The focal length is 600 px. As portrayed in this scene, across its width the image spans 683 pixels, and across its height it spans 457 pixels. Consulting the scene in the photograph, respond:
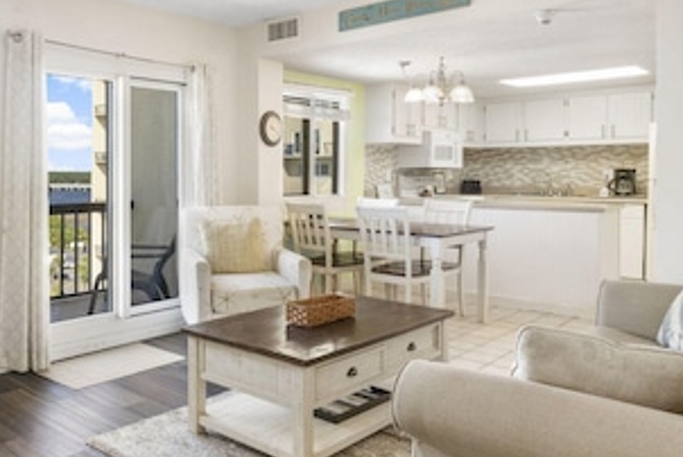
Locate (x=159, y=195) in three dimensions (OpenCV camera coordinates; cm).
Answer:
(-145, -26, 454)

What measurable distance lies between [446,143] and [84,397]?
565 centimetres

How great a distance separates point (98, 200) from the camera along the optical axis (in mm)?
4142

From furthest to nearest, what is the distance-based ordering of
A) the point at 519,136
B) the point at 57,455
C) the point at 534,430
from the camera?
the point at 519,136 → the point at 57,455 → the point at 534,430

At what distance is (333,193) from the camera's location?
22.2 ft

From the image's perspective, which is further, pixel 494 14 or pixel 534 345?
pixel 494 14

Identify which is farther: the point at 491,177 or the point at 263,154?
the point at 491,177

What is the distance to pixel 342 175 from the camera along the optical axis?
6847 millimetres

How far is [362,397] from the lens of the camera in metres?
3.20

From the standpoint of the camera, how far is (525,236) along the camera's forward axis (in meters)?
5.82

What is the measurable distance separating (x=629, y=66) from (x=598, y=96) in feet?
4.54

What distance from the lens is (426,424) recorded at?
1.67 meters

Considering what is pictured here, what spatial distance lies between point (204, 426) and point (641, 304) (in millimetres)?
2095

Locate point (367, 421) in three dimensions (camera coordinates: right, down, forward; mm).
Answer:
(73, 859, 2910)

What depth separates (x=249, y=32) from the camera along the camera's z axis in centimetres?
495

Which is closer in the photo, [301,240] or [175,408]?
[175,408]

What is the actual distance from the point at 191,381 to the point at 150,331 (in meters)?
1.79

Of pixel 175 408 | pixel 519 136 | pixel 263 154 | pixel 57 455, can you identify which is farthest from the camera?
pixel 519 136

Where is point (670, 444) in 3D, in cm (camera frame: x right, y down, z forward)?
(62, 42, 144)

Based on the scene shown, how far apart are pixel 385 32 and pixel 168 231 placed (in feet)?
7.24

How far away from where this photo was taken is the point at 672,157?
341 cm

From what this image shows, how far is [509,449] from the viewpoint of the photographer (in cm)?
156

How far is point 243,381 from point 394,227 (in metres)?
2.47
